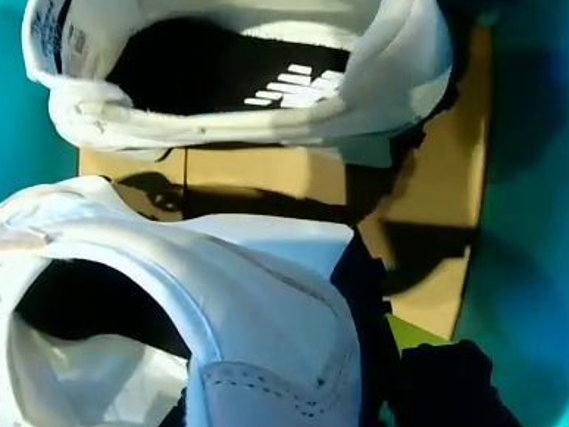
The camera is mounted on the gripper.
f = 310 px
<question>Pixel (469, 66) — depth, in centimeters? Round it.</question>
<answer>16 centimeters</answer>
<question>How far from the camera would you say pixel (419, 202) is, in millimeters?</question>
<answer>183 millimeters</answer>
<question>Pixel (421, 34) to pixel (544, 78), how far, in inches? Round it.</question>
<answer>3 inches</answer>
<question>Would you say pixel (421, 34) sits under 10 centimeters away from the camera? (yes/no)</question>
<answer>yes</answer>
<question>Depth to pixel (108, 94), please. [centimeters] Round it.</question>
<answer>9 centimeters</answer>
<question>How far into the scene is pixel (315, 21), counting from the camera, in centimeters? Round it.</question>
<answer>14 centimeters</answer>
